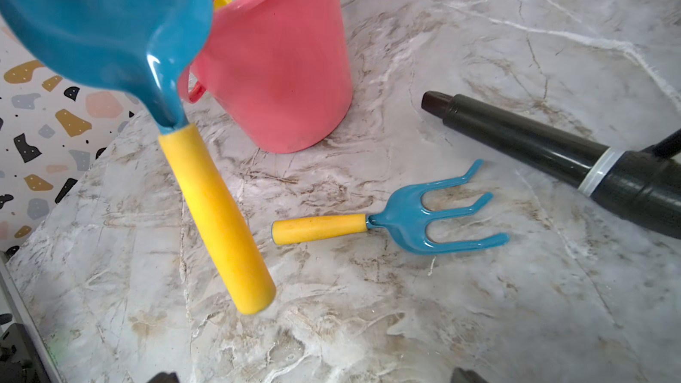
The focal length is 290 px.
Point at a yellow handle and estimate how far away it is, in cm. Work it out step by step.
Pixel: (321, 227)
Opposite edges: (272, 233), (365, 222)
Size in the image = √((365 − 272)² + (233 − 222)²) = 94 px
True size ≈ 9.8 cm
Depth = focal length × true size / size in the image = 290 × 9.8 / 94 = 30.2 cm
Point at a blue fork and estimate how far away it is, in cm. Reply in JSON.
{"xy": [404, 218], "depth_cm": 27.7}
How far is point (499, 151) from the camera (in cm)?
28.5
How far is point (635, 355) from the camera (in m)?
0.191
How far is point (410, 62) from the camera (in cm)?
38.2
